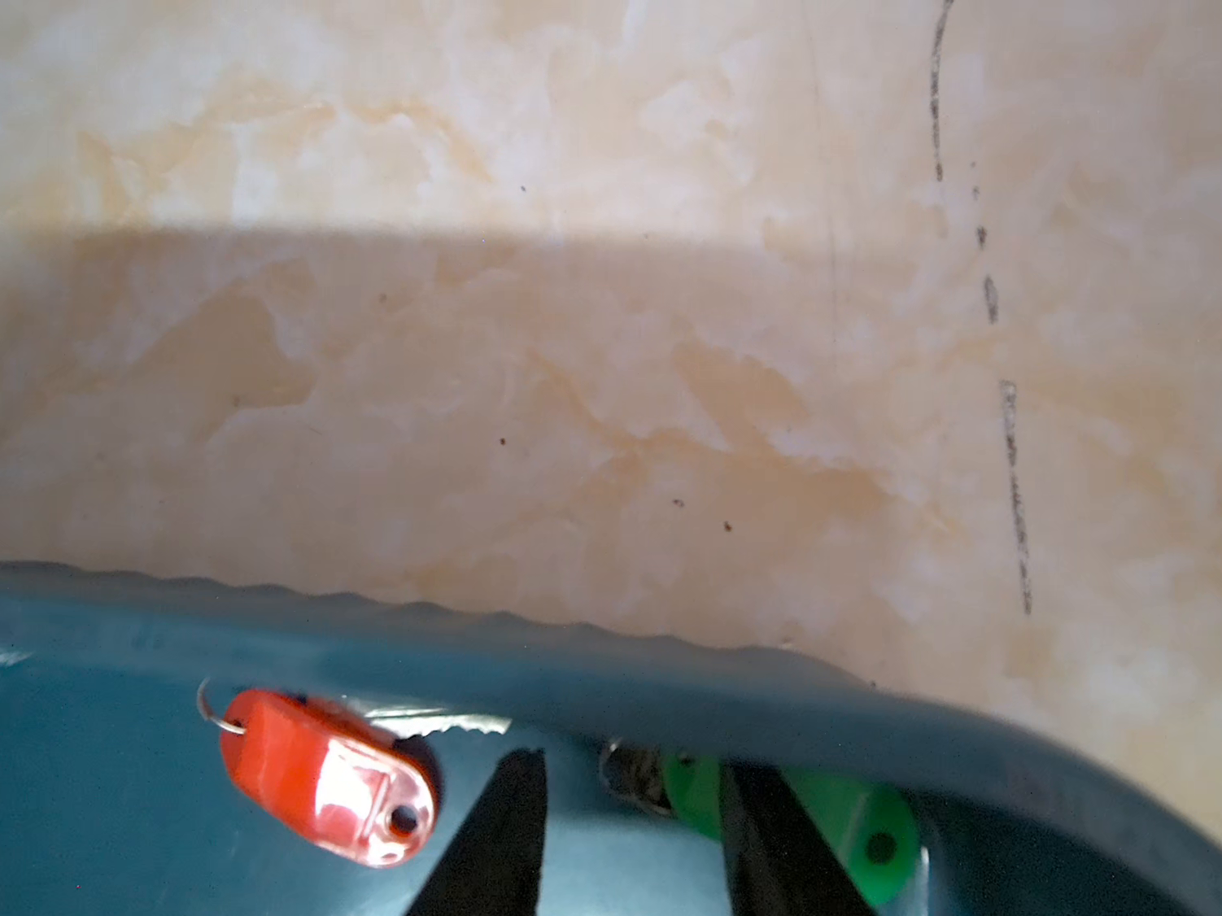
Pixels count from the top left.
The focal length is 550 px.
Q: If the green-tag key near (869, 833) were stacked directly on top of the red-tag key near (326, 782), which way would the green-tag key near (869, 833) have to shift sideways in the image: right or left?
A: left
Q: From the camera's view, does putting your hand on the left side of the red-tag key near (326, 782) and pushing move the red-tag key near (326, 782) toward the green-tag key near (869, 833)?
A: yes
